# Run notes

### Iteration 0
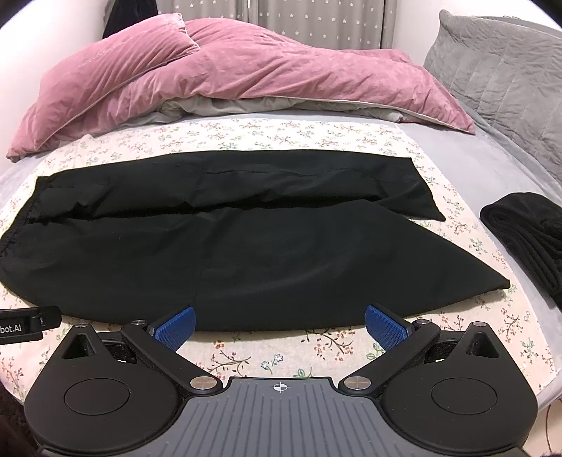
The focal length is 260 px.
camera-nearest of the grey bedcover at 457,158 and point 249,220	point 249,220

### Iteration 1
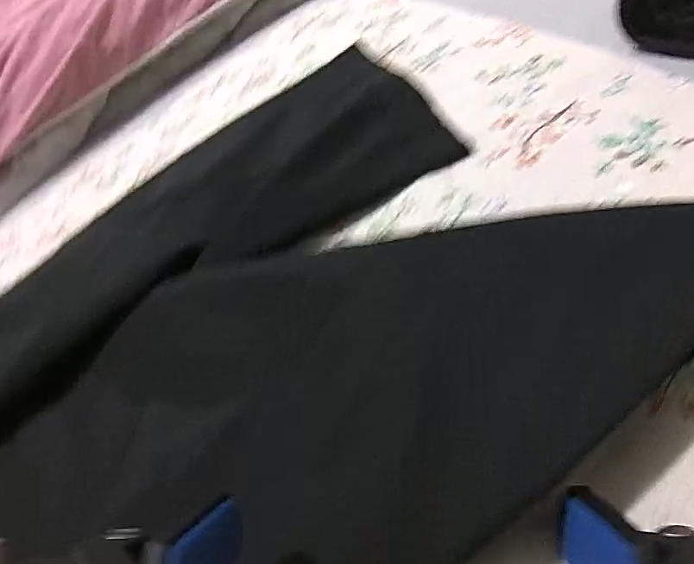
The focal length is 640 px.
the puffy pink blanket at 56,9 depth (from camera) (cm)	66

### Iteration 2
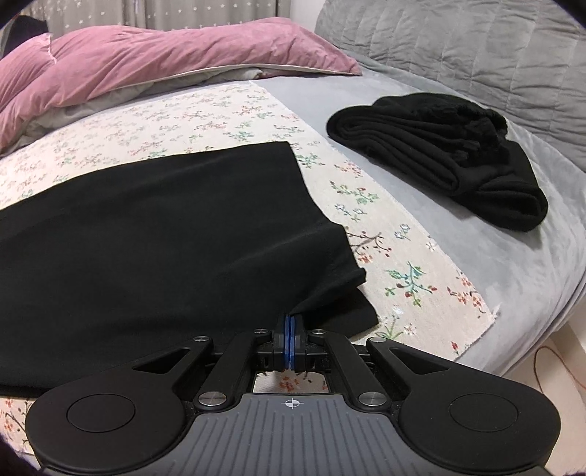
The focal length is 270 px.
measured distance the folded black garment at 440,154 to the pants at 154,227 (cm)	29
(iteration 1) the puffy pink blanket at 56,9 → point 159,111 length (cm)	22
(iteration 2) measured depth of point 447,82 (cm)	59
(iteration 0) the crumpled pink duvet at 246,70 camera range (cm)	63
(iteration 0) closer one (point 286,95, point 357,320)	point 357,320
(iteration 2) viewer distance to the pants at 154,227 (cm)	20
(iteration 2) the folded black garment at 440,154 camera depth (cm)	25
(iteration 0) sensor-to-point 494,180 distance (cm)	52
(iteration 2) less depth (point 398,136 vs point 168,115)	point 398,136
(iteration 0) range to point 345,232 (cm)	34
